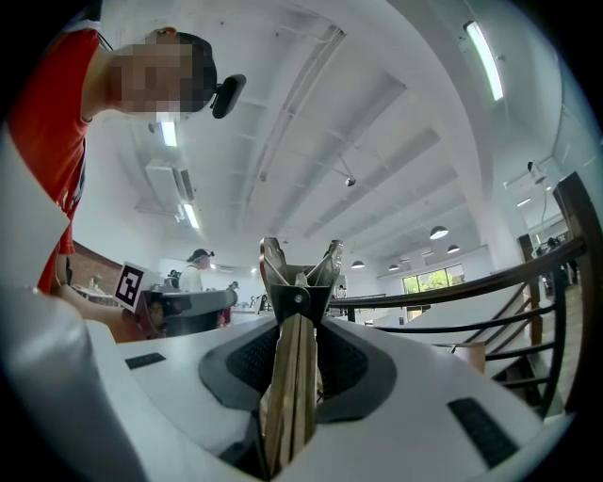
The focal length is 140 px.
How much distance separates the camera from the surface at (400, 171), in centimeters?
291.9 centimeters.

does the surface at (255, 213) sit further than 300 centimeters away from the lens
Yes.

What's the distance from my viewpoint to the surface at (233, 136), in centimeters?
197.8 centimeters.

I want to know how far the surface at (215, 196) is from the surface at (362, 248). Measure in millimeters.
6127 millimeters.

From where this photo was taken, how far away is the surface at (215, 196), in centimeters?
318.9 centimeters.

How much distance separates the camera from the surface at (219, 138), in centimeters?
196.7 centimeters.

